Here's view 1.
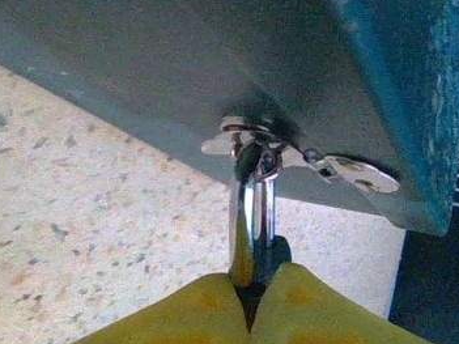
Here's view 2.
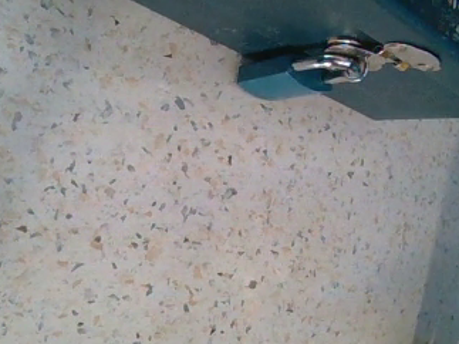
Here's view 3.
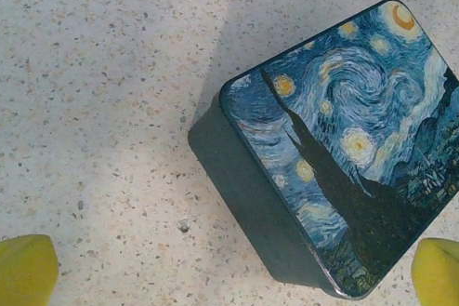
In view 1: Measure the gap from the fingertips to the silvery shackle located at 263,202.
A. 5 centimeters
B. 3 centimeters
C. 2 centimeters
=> C
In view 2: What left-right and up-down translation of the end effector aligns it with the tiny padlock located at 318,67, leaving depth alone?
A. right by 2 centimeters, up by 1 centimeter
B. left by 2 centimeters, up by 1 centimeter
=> A
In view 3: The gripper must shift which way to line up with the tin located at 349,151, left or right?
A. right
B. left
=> A
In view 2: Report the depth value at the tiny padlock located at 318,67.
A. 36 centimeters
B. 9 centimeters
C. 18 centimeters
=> C
